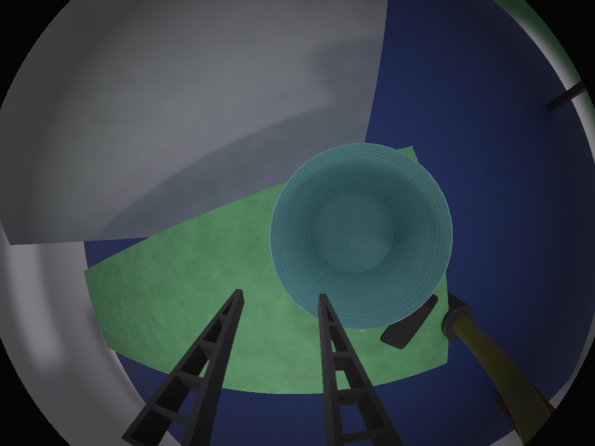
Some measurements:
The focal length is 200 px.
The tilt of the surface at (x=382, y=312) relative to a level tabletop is 83°.
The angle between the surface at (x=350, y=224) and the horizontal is 0°.
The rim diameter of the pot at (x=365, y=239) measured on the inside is 213 mm.
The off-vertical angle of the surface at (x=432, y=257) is 7°.
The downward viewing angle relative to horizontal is 77°.
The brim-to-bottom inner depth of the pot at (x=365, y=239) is 179 mm.
